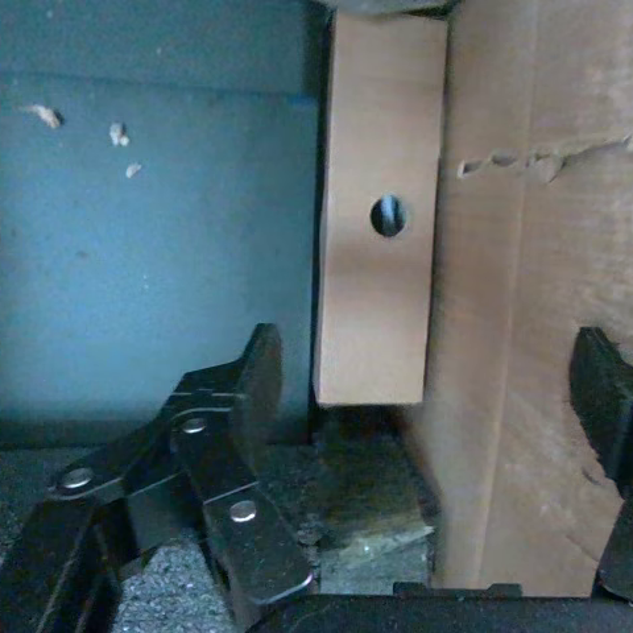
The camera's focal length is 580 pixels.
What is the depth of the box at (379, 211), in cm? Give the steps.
Actual size ≈ 4.7 cm
Edge pixels: (323, 208), (433, 215)
Apparent size = √((433 − 323)² + (215 − 208)²) = 110 px
Depth = focal length × actual size / apparent size = 580 × 4.7 / 110 = 24.8 cm
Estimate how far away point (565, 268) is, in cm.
16.9
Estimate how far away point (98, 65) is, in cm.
24.1
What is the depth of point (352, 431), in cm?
30.6
